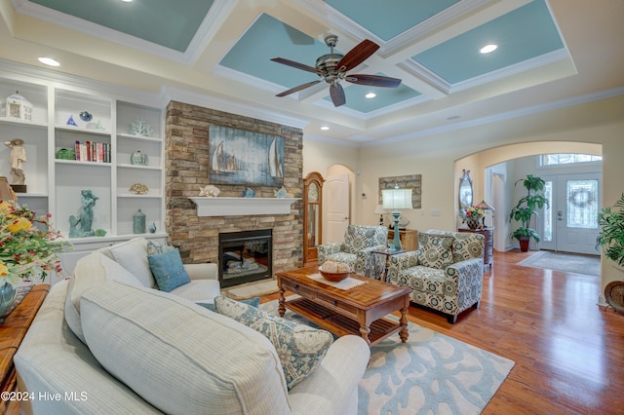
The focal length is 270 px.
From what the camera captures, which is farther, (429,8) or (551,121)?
(551,121)

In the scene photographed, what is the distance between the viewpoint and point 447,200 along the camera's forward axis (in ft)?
16.4

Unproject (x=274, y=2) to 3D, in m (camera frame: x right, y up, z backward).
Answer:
(-0.29, 1.59, -2.08)

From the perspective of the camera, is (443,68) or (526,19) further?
(443,68)

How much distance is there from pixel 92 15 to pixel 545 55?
4836 millimetres

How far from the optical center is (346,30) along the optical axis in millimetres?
2529

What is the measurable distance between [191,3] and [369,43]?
1626mm

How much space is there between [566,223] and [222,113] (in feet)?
28.9

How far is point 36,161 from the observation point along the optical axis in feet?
10.3

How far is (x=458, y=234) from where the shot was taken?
3547 millimetres

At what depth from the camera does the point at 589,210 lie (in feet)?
22.2

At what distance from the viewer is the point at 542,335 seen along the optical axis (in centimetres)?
271

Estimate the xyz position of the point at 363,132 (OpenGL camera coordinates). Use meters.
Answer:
(1.03, 1.52, -5.40)

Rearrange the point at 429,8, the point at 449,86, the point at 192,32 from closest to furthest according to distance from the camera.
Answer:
the point at 429,8
the point at 192,32
the point at 449,86

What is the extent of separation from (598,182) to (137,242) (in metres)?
9.64

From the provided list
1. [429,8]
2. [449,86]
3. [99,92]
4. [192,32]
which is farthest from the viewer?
[449,86]

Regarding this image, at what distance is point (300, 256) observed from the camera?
16.5 feet

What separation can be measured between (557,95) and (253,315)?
4697mm

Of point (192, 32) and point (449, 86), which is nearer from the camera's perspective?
point (192, 32)

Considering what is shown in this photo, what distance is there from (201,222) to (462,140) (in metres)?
4.61

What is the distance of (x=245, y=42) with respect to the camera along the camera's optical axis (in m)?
2.94

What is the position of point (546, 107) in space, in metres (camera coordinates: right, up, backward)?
(3.37, 1.44, -3.87)

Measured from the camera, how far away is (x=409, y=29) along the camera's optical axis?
2.63m
